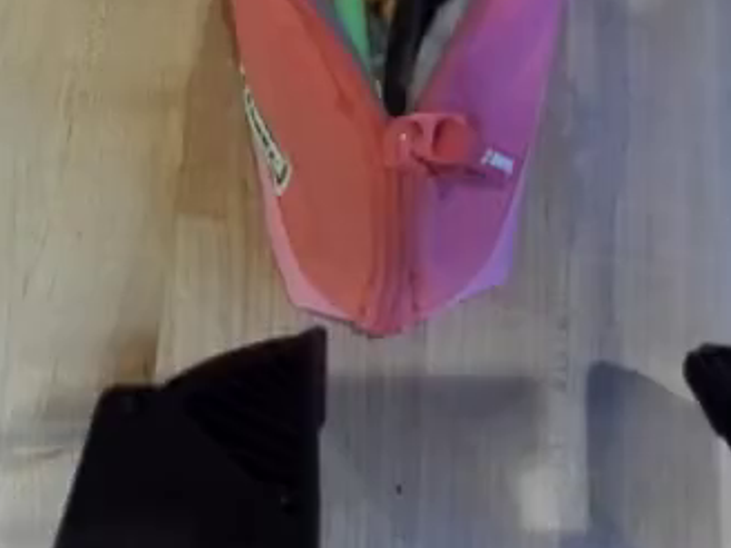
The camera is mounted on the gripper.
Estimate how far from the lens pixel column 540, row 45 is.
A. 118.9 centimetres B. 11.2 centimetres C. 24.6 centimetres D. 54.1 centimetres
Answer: C.
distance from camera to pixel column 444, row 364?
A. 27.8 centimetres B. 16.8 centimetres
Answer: A.
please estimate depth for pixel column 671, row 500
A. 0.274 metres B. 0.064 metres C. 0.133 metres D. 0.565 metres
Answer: A.
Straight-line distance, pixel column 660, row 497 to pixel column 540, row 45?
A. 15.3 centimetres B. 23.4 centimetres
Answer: A.
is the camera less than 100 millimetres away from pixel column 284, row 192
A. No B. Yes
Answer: A.
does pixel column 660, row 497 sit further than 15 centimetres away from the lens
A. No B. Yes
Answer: B.
